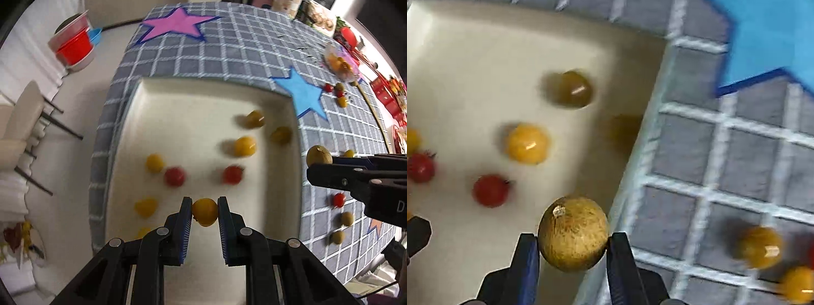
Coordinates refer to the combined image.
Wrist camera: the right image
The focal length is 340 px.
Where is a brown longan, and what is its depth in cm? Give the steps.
Pixel: (572, 234)
Endpoints: (573, 196), (573, 272)
Apparent size = 272 - 196 = 76 px
Physical size ≈ 2.6 cm
Depth = focal length · physical size / apparent size = 340 · 2.6 / 76 = 11.6 cm
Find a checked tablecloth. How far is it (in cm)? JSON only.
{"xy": [745, 170], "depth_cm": 17.0}
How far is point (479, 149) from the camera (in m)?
0.223
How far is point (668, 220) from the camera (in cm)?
18.2
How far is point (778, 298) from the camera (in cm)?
15.5
